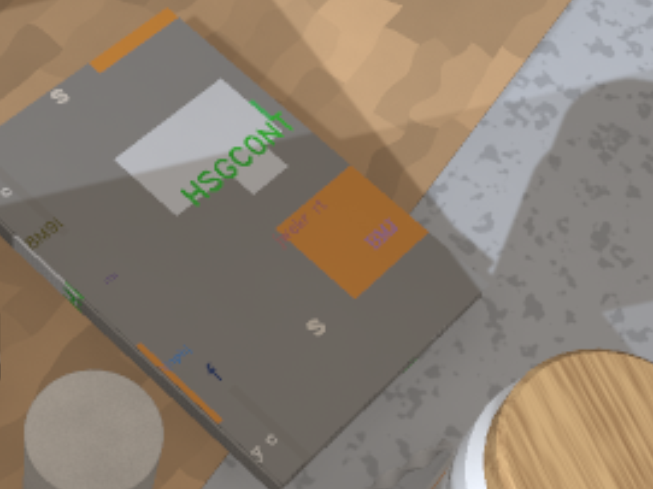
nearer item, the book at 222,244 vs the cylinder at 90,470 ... the cylinder
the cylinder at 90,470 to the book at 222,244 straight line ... 5.6 inches
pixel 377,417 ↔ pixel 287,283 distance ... 2.3 inches
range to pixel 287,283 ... 19.9 inches
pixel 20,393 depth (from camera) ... 18.6 inches
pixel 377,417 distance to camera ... 19.6 inches
